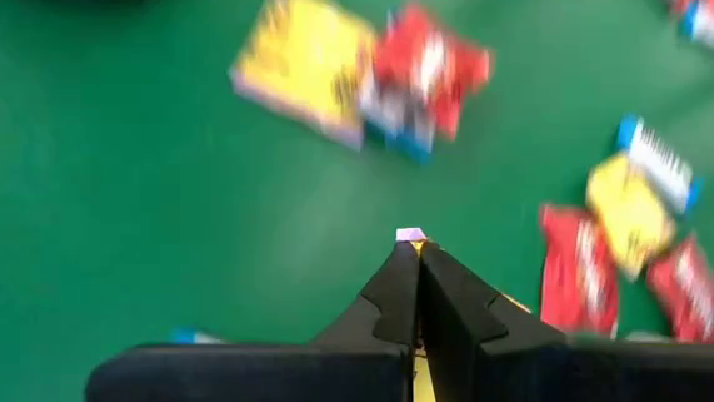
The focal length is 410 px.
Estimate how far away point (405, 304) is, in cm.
7.0
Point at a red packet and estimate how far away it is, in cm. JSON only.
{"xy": [578, 284], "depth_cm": 28.1}
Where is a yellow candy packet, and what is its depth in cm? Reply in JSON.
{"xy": [623, 201], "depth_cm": 31.5}
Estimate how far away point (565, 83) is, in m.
0.34
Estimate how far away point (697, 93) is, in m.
0.40
